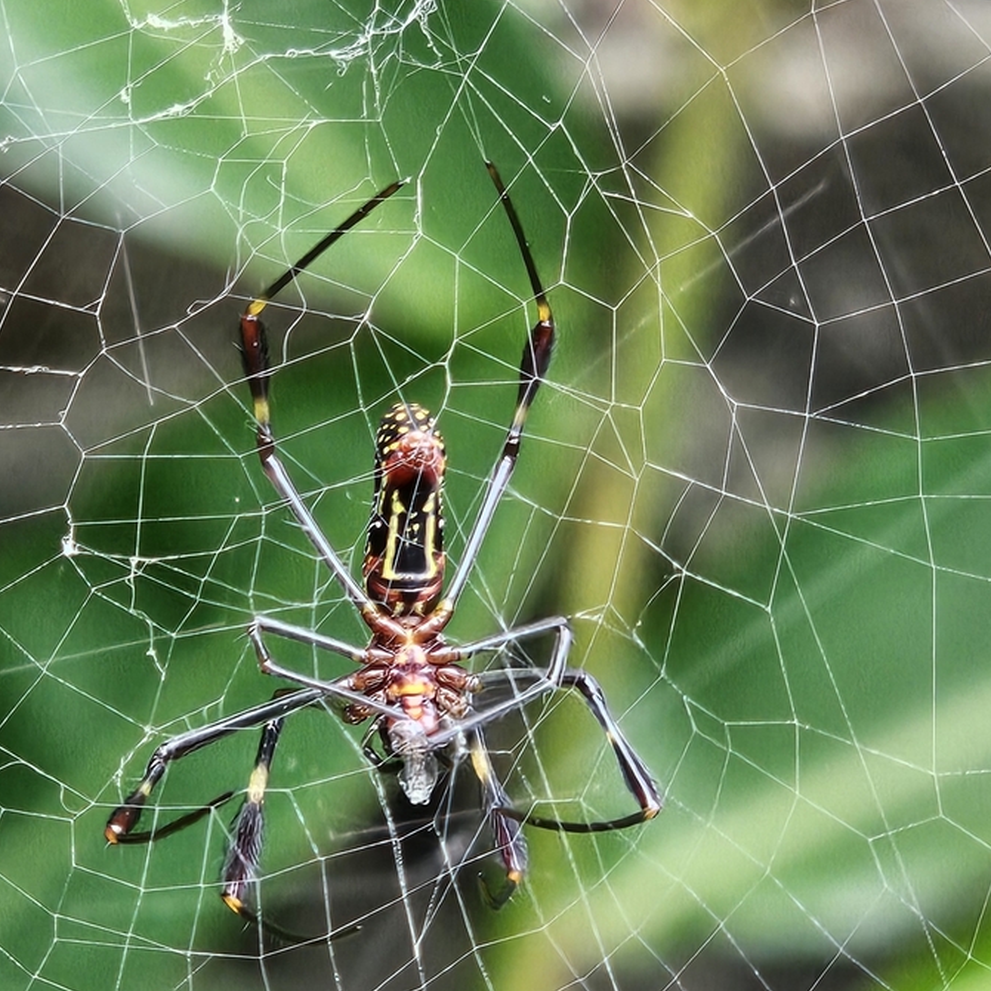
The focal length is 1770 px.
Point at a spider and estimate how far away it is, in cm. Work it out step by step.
Pixel: (397, 629)
Edges: (348, 932), (487, 161)
Size in the image = √((487 − 348)² + (932 − 161)²) = 783 px
Actual size ≈ 6.3 cm
Distance from the camera = focal length × actual size ÷ size in the image = 1770 × 6.3 ÷ 783 = 14.2 cm
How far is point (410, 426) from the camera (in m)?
0.128
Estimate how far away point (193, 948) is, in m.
0.152
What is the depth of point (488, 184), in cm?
13.7
